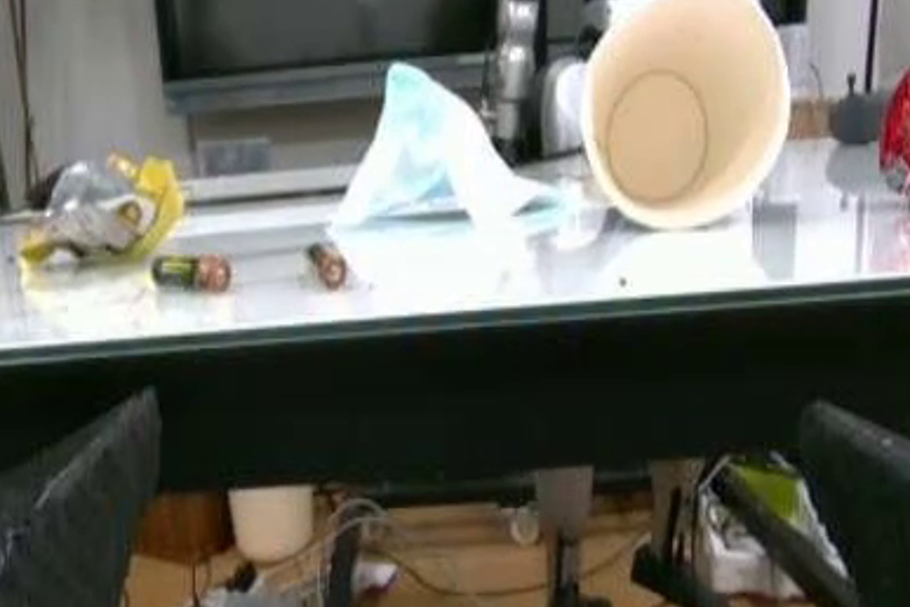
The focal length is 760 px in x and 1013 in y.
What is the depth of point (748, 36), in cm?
34.8
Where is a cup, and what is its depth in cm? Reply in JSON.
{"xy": [671, 69], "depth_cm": 36.8}
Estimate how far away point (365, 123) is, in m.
2.520
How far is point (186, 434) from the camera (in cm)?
26.6
